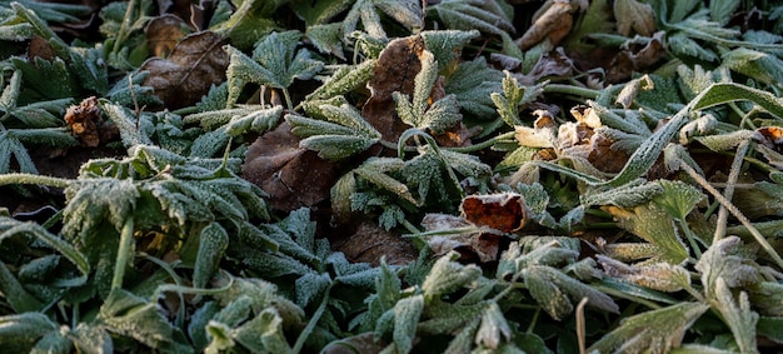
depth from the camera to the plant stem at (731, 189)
23.2 in
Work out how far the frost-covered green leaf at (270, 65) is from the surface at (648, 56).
8.8 in
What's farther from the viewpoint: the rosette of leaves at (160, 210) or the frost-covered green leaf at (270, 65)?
The frost-covered green leaf
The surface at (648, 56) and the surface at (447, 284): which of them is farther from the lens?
The surface at (648, 56)
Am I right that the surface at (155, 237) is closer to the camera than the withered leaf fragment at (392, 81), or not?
Yes
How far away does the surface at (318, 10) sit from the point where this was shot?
27.5 in
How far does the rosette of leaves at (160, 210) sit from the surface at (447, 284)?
5.1 in
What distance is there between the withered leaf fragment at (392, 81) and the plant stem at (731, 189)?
7.2 in
